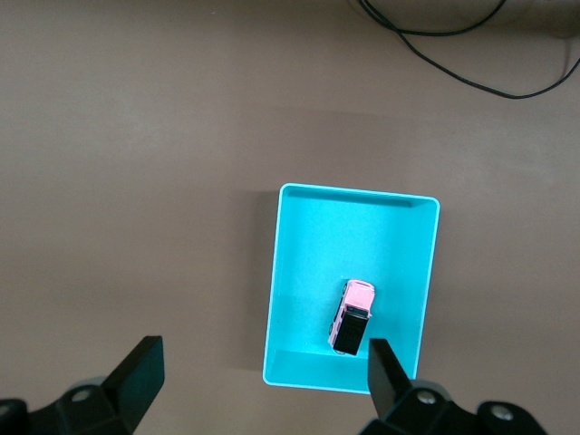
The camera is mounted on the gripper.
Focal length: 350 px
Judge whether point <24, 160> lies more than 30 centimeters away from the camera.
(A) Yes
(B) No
(A) Yes
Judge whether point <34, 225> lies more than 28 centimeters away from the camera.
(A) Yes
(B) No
(A) Yes
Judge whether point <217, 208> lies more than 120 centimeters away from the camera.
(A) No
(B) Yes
(A) No
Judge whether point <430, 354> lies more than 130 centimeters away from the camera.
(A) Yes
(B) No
(B) No
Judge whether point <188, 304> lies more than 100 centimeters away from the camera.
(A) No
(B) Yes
(A) No
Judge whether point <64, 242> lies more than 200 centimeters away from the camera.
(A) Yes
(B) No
(B) No
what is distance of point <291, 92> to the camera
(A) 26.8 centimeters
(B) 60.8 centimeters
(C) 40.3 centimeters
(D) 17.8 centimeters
(B) 60.8 centimeters
